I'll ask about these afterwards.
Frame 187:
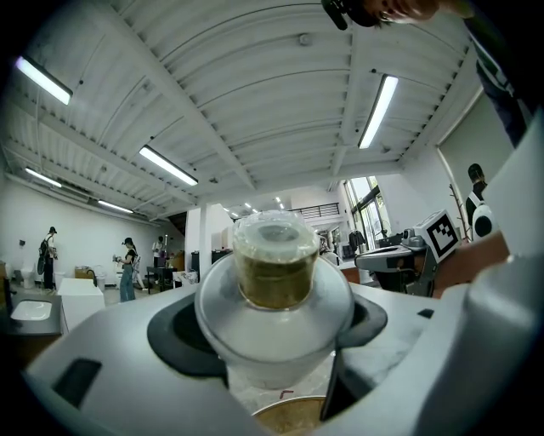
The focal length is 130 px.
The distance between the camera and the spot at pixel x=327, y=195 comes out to seven hundred fifty-three centimetres.
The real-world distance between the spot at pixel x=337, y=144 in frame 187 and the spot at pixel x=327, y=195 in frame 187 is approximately five hundred eighty-three centimetres.
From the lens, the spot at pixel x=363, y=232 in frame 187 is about six hundred four centimetres away.
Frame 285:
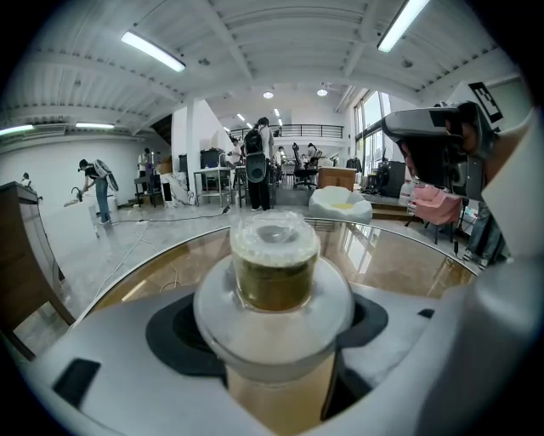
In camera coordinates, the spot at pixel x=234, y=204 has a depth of two hundred eighty-six centimetres.
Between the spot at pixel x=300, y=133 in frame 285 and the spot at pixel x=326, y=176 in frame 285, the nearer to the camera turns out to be the spot at pixel x=326, y=176 in frame 285.
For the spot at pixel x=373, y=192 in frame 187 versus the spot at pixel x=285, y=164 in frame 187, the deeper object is the spot at pixel x=373, y=192 in frame 187.
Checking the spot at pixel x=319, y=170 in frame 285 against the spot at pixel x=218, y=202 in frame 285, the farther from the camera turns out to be the spot at pixel x=218, y=202 in frame 285.
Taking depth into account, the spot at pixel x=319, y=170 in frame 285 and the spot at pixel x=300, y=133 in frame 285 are five hundred fifty-five centimetres apart.
